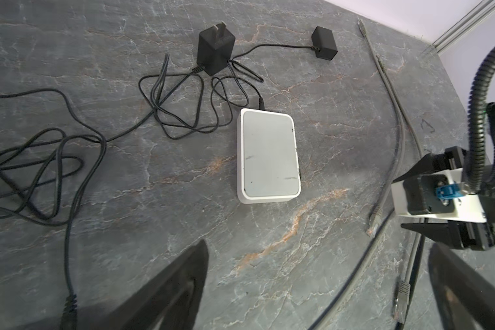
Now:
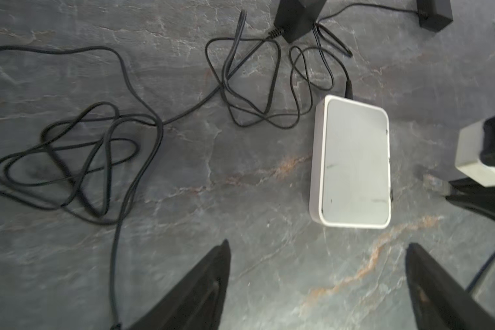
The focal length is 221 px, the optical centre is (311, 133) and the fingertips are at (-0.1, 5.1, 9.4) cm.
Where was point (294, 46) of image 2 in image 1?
[214, 77]
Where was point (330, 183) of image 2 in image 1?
[250, 170]
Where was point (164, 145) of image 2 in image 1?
[106, 159]
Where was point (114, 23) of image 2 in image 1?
[55, 71]
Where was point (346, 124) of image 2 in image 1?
[259, 127]
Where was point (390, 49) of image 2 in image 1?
[294, 74]
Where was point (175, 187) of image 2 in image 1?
[118, 190]
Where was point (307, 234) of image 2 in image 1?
[238, 214]
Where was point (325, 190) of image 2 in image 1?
[246, 174]
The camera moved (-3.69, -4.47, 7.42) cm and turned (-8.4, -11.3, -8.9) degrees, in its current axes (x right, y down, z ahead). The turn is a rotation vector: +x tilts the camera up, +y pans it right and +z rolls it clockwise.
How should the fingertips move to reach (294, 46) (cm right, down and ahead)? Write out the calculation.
Match in image 1: (214, 77)
Lens distortion: small
Without the rotation = (214, 77) rotated by (8.4, 11.3, 8.9) degrees = (271, 34)
Shift in x = 271 - 294 = -23 px
Pixels from centre = 271 - 311 = -40 px
Depth = (focal length × move right - pixels from centre × move ahead) / shift = (221 × (-3.69) - (-40) × 7.42) / (-23) = (-815.49 - (-296.8)) / (-23) = -518.69 / (-23) = 22.6 cm
Right of the camera ≈ -1.8 cm
Down from the camera ≈ -8.3 cm
From the fingertips = (right, down, depth) - fingertips = (-1.8, -8.3, 22.6) - (-0.1, 5.1, 9.4) = (-1.7, -13.4, 13.2) cm
Is that point where the fingertips would close? no
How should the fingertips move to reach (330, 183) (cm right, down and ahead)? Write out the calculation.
Match in image 1: (250, 170)
Lens distortion: small
Without the rotation = (250, 170) rotated by (8.4, 11.3, 8.9) degrees = (293, 130)
Shift in y = 130 - 183 = -53 px
Pixels from centre = 130 - 133 = -3 px
Depth = (focal length × move down - pixels from centre × move ahead) / shift = (221 × (-4.47) - (-3) × 7.42) / (-53) = (-987.87 - (-22.26)) / (-53) = -965.61 / (-53) = 18.2 cm
Right of the camera ≈ 1.6 cm
Down from the camera ≈ 3.9 cm
From the fingertips = (right, down, depth) - fingertips = (1.6, 3.9, 18.2) - (-0.1, 5.1, 9.4) = (1.7, -1.2, 8.8) cm
Is that point where the fingertips would close? no
